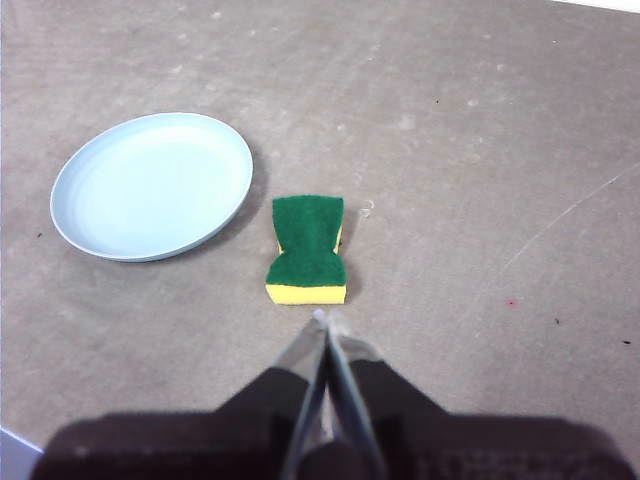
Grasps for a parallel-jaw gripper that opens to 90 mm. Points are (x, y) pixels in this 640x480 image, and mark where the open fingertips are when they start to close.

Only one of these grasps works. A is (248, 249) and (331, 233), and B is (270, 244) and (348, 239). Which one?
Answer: B

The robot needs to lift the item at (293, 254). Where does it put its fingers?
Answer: [[267, 254], [349, 253]]

